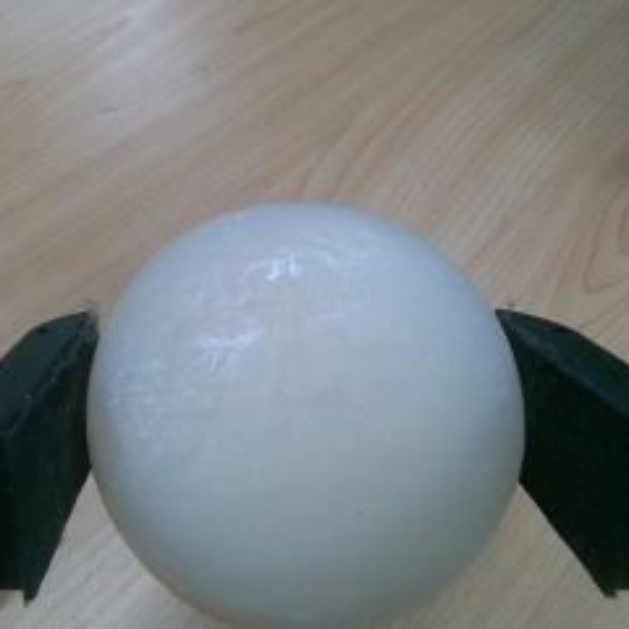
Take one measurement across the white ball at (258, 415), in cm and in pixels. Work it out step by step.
Physical span: about 6.0 cm
Endpoints: (90, 415), (520, 415)
Span in the image = 520 - 90 = 430 px
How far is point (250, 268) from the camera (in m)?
0.08
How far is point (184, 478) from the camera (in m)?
0.07
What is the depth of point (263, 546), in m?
0.07
